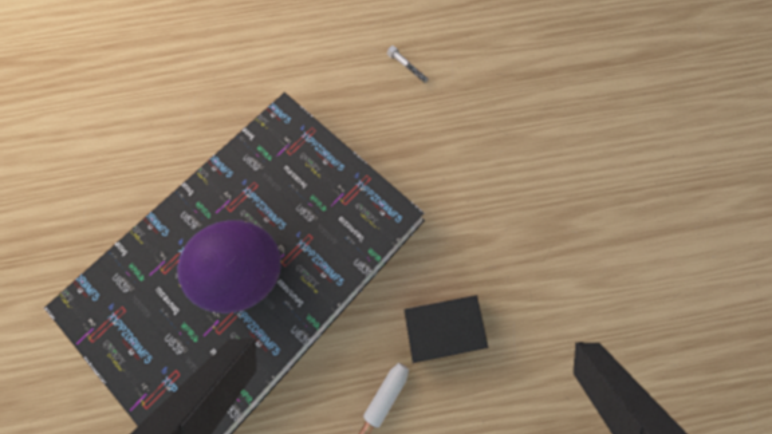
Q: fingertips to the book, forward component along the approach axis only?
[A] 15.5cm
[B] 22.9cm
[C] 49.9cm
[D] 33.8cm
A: A
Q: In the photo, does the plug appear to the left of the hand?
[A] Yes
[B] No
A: A
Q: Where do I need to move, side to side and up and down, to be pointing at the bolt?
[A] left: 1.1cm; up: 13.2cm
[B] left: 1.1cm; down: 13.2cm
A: A
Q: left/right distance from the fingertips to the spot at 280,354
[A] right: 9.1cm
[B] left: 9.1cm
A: B
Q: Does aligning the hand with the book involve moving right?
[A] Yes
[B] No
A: B
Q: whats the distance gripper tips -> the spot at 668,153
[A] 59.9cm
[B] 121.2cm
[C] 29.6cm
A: C
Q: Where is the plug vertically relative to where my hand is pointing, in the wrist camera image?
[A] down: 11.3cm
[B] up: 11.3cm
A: A
